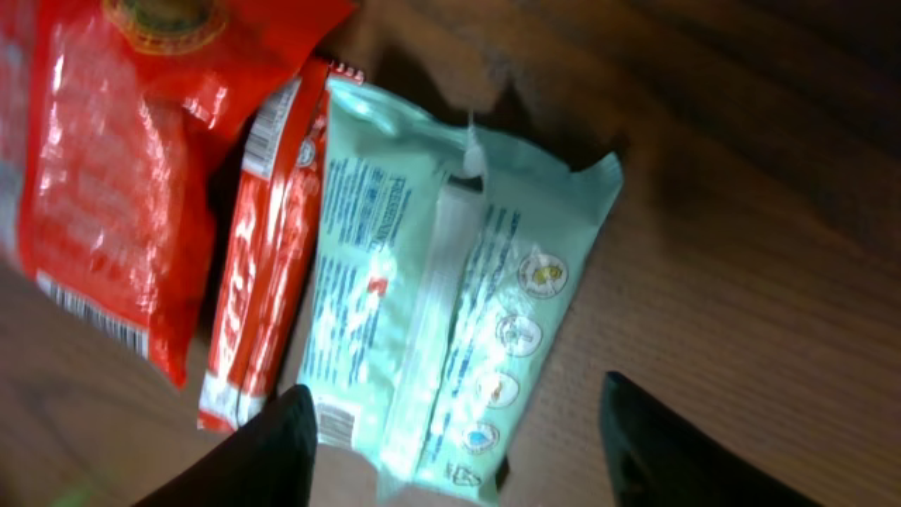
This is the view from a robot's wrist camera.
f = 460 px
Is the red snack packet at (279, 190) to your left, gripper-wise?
Yes.
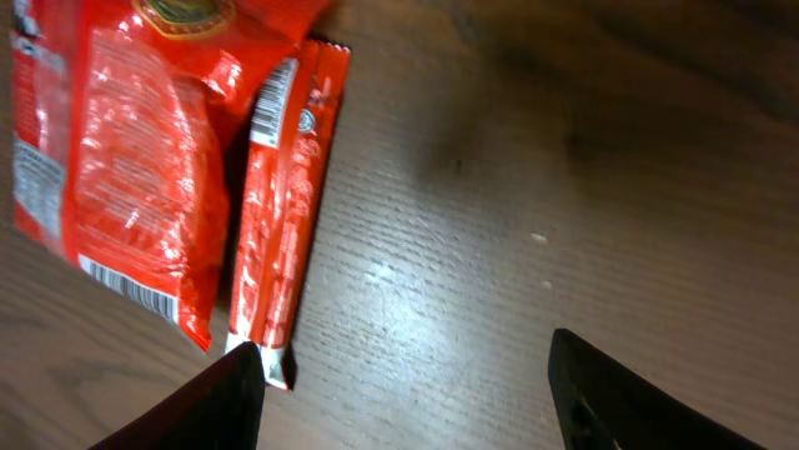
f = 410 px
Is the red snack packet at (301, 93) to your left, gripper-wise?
Yes.
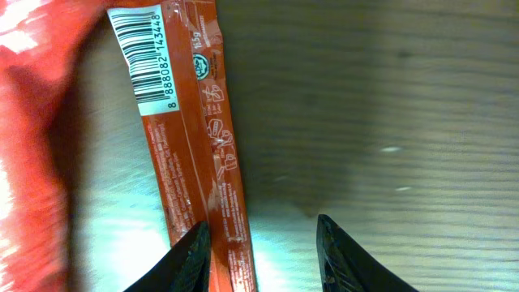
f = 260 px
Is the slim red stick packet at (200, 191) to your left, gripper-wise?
Yes.
